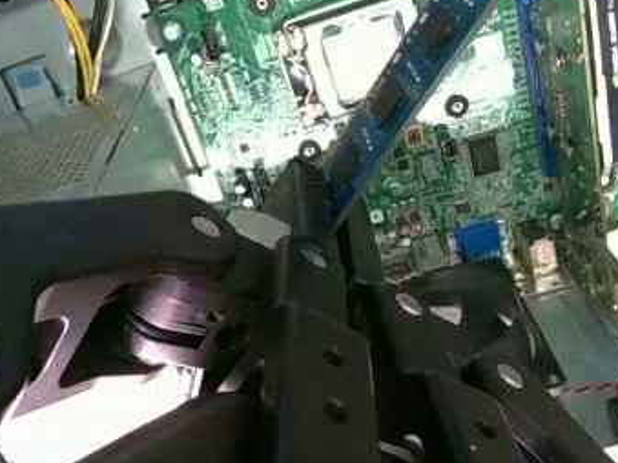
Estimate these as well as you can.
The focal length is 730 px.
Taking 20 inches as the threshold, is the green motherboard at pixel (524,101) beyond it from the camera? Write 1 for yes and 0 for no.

0

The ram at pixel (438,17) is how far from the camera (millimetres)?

Around 153 millimetres.

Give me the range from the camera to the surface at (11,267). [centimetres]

That's 9 centimetres.

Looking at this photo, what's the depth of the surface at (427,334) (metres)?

Around 0.12 metres.

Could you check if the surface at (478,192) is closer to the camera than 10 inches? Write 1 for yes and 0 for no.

0

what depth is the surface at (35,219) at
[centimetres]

The surface at (35,219) sits about 10 centimetres away.

